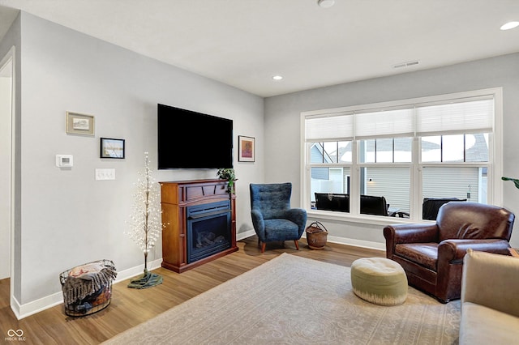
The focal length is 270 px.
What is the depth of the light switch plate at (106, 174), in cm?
295.7
